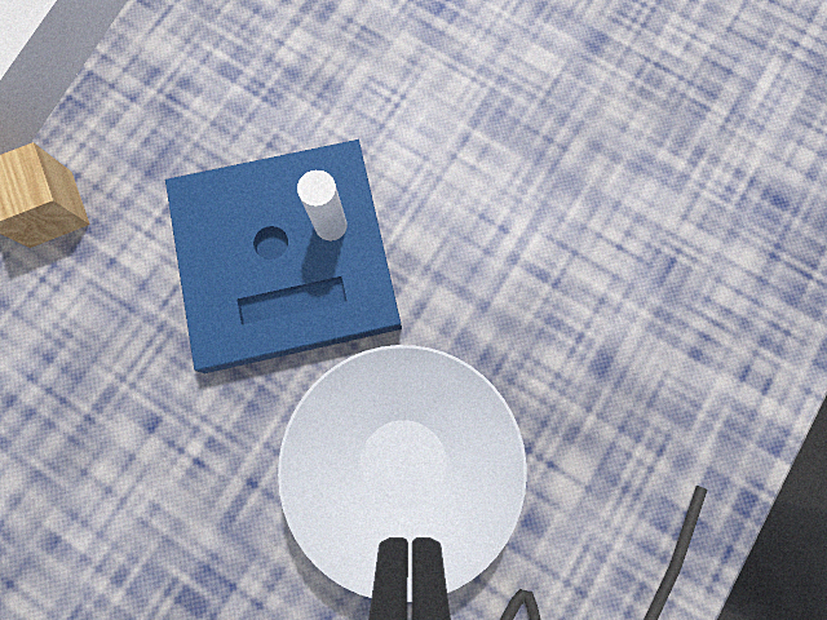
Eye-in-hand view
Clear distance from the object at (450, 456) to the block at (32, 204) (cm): 14.6
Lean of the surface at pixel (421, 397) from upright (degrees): 50
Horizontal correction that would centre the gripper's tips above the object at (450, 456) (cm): 0.7
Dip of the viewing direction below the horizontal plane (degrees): 78
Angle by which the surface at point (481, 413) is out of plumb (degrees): 48
